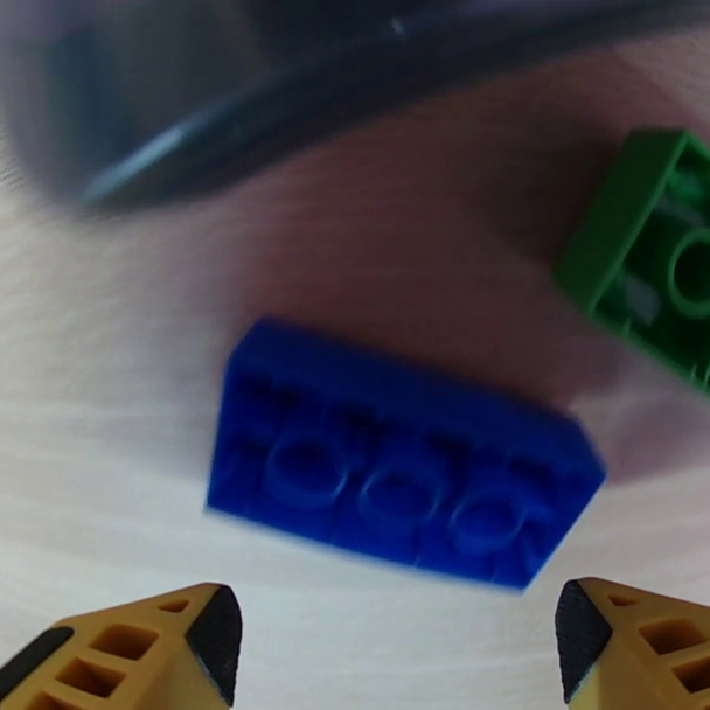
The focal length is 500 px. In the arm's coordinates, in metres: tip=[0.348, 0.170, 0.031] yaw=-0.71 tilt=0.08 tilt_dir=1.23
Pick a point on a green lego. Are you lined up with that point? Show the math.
Green lego: at (686, 297)
Spot straight below the gripper: (403, 535)
Offset right in the picture ~ 0.045 m
Offset up in the picture ~ 0.065 m
Picture right, in the arm's axes = (cos(yaw), sin(yaw)) = (cos(-0.71), sin(-0.71)) = (0.758, -0.652)
Picture up, in the arm's axes = (-sin(yaw), cos(yaw)) = (0.652, 0.758)
Move = offset right * picture right + offset up * picture up = 0.045 * (0.758, -0.652) + 0.065 * (0.652, 0.758) = (0.076, 0.020) m
Goal = tip + move = (0.348, 0.170) + (0.076, 0.020) = (0.424, 0.190) m
Distance to move = sqrt(0.076**2 + 0.020**2) = 0.079 m
Lined up (within 0.02 m)? 0.079 >= 0.02, so no
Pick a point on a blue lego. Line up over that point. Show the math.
Blue lego: at (354, 450)
Spot straight below the gripper: (403, 535)
Offset right in the picture ~ -0.008 m
Offset up in the picture ~ 0.038 m
Picture right, in the arm's axes = (cos(yaw), sin(yaw)) = (cos(-0.71), sin(-0.71)) = (0.758, -0.652)
Picture up, in the arm's axes = (-sin(yaw), cos(yaw)) = (0.652, 0.758)
Move = offset right * picture right + offset up * picture up = -0.008 * (0.758, -0.652) + 0.038 * (0.652, 0.758) = (0.019, 0.034) m
Goal = tip + move = (0.348, 0.170) + (0.019, 0.034) = (0.367, 0.204) m
Distance to move = sqrt(0.019**2 + 0.034**2) = 0.039 m
Lined up to begin with (within 0.02 m)? 0.039 >= 0.02, so no
